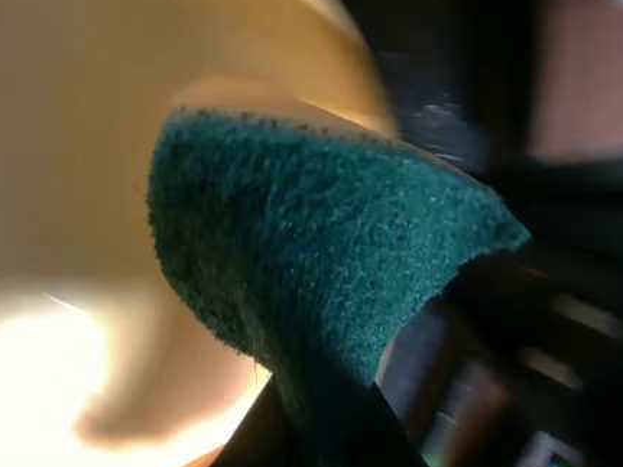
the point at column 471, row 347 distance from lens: 12.1 cm
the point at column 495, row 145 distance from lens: 20.6 cm
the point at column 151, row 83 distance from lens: 10.1 cm
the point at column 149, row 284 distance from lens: 11.6 cm
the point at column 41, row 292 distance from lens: 9.8 cm
